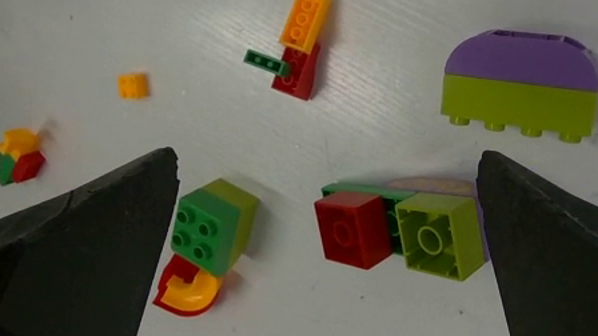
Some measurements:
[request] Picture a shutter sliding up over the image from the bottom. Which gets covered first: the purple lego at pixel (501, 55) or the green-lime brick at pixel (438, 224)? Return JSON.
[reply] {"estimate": "the green-lime brick"}
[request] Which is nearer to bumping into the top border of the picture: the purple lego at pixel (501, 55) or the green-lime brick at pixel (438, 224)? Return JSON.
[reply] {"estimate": "the purple lego"}
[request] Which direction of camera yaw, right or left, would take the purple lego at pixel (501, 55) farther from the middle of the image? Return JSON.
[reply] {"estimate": "left"}
